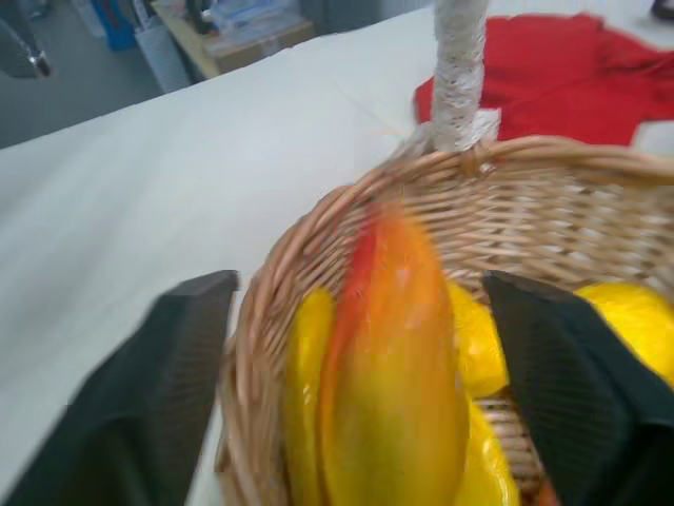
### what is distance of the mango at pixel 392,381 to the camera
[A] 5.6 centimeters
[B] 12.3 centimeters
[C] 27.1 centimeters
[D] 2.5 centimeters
[B] 12.3 centimeters

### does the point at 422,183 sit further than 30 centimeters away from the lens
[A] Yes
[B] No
[B] No

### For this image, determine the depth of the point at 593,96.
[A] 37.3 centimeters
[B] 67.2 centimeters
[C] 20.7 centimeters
[A] 37.3 centimeters

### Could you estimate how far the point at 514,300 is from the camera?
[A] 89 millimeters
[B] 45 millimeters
[A] 89 millimeters

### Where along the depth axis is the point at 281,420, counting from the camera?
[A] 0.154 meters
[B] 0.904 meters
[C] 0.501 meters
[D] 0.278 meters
[A] 0.154 meters

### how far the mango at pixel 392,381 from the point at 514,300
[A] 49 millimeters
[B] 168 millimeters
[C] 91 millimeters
[A] 49 millimeters

